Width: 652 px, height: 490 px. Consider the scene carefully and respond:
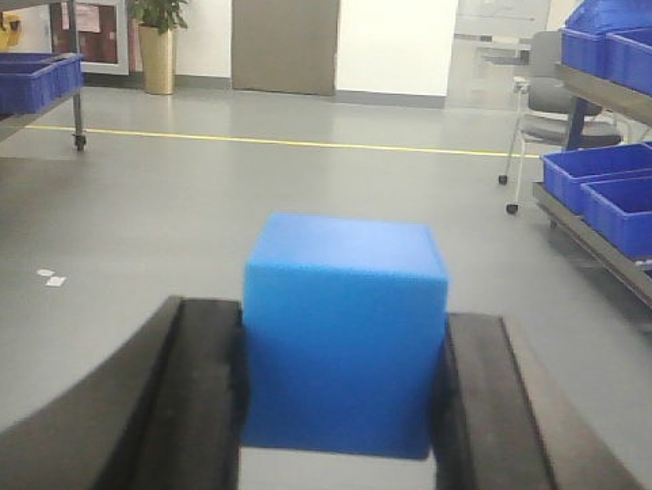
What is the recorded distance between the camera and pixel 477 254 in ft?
9.04

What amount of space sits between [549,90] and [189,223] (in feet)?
6.03

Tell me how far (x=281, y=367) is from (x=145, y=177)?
11.218 feet

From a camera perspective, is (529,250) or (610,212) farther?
(529,250)

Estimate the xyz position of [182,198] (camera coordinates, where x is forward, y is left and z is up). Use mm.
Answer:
(3143, 674, 218)

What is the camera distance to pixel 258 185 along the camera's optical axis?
337.6 centimetres

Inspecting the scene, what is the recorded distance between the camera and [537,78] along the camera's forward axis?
10.831 ft

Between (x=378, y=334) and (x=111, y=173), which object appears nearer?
(x=378, y=334)

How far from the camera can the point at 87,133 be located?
4.05 metres

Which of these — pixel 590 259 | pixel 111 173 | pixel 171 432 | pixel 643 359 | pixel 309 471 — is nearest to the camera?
pixel 171 432

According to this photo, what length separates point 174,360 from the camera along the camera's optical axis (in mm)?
97

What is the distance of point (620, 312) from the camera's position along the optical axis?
2363 mm

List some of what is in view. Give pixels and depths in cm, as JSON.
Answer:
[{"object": "blue block", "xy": [344, 310], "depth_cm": 10.3}]

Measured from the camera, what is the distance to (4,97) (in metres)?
2.85

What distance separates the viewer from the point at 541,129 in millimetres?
3106

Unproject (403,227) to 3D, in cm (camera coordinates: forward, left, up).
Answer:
(12.7, -1.5, 0.3)

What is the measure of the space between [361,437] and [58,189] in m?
3.29

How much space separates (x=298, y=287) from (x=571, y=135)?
3.03 meters
